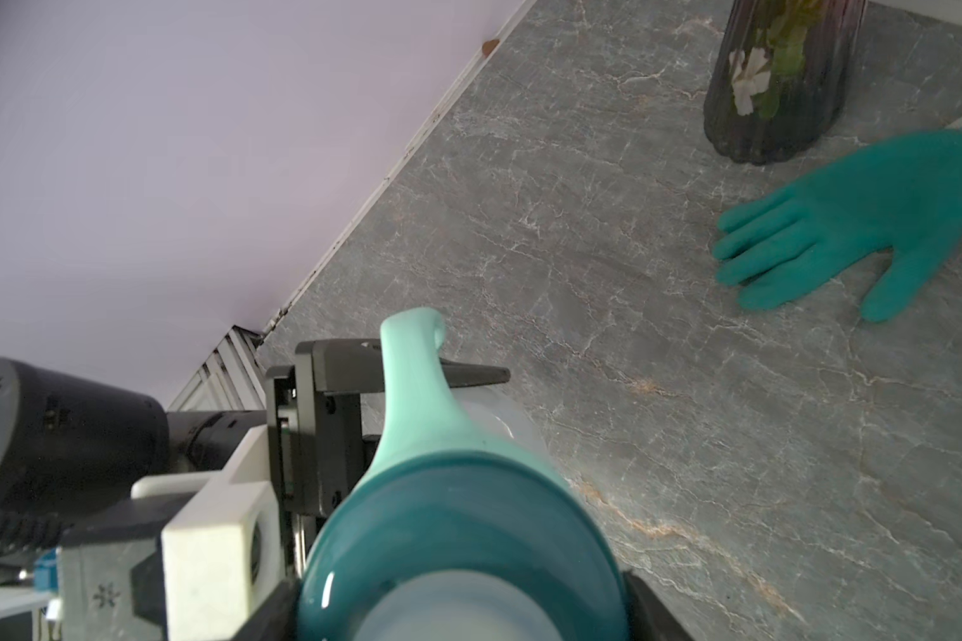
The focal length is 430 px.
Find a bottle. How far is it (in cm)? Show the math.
Position in the image: (774, 101)
Opposite edges: (717, 61), (846, 87)
Size in pixels = sqrt((846 - 717)**2 + (87 - 61)**2) = 132 px
True size ~ 9.7 cm
Depth = focal length * true size / size in pixels = 430 * 9.7 / 132 = 31.6 cm
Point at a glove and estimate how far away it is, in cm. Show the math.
Position in the image: (901, 196)
Opposite edges: (866, 147), (927, 279)
Size in pixels = sqrt((927 - 866)**2 + (279 - 147)**2) = 145 px
True size ~ 11.0 cm
Depth = focal length * true size / size in pixels = 430 * 11.0 / 145 = 32.6 cm
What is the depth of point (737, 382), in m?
0.35
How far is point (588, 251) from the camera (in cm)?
43.2
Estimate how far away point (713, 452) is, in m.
0.35
